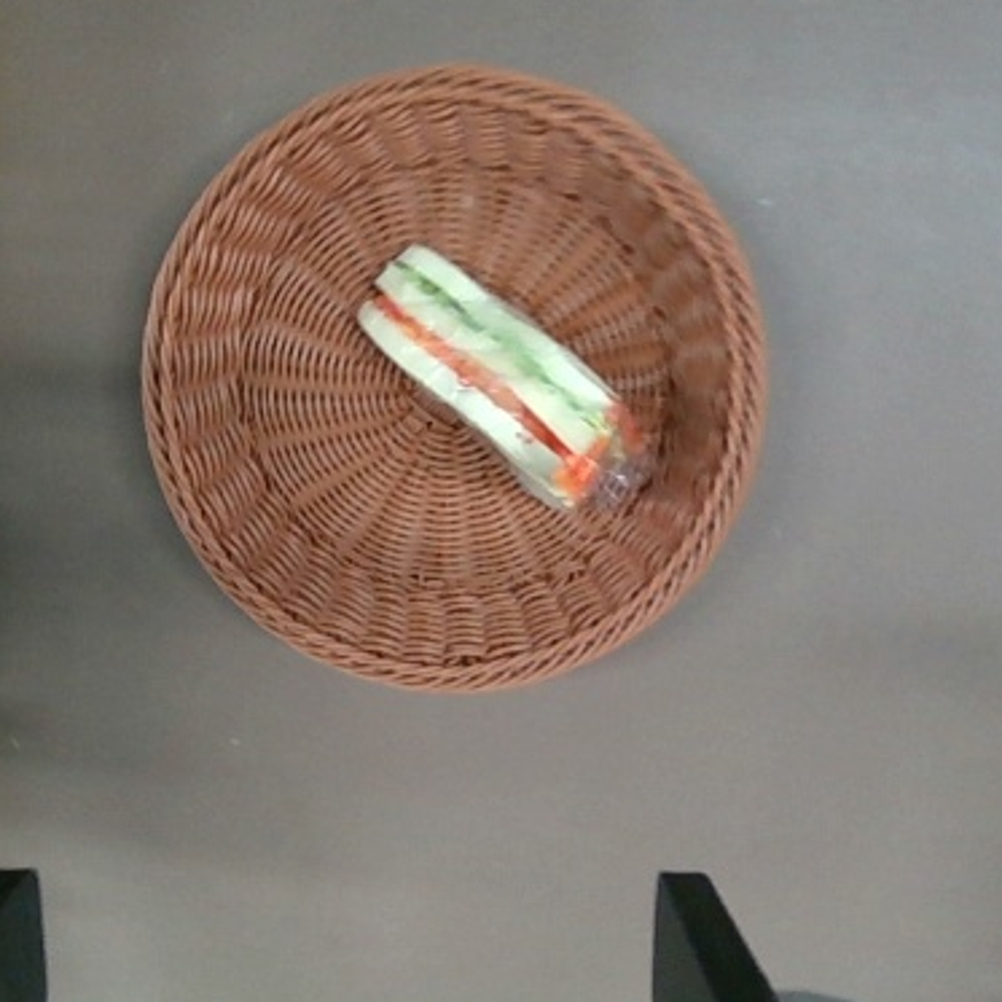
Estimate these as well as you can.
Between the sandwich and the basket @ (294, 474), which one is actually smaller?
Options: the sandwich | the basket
the sandwich
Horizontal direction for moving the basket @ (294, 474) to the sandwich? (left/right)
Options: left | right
right
